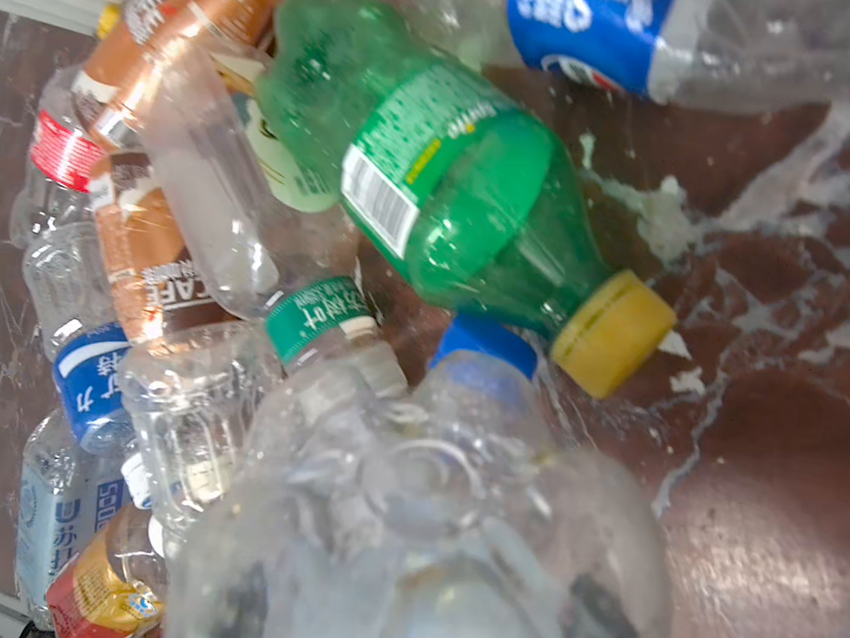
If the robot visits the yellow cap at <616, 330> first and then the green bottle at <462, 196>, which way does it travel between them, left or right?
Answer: left
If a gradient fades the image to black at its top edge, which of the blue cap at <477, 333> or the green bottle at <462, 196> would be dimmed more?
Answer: the green bottle
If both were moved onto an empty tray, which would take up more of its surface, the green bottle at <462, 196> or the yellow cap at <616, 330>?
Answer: the green bottle
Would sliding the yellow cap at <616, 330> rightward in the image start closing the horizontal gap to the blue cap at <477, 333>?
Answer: no
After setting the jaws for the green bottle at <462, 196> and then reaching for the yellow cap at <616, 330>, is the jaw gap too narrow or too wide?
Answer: too wide
